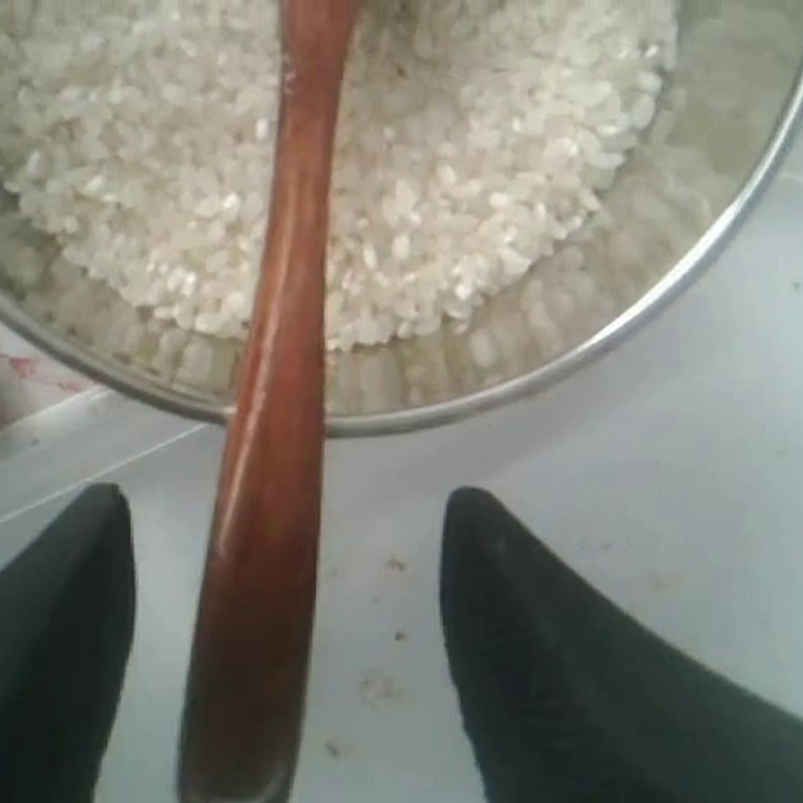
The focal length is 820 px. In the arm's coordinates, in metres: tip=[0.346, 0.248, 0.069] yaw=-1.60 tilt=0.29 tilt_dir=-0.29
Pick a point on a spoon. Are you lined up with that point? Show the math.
Spoon: pixel (243, 718)
Going straight down, the gripper lands at: (283, 581)
Error right in the picture ≈ -0.007 m
Error up in the picture ≈ -0.008 m
Picture right, in the arm's axes = (cos(yaw), sin(yaw)) = (cos(-1.60), sin(-1.60)) = (-0.029, -1.000)
Picture up, in the arm's axes = (-sin(yaw), cos(yaw)) = (1.000, -0.029)
Move = error right × picture right + error up × picture up = -0.007 × (-0.029, -1.000) + (-0.008) × (1.000, -0.029) = (-0.008, 0.007) m
New position = tip + move = (0.346, 0.248) + (-0.008, 0.007) = (0.338, 0.255) m
Length of the move = √((-0.008)² + 0.007²) = 0.011 m
Lined up (within 0.02 m)? 0.011 < 0.02, so yes
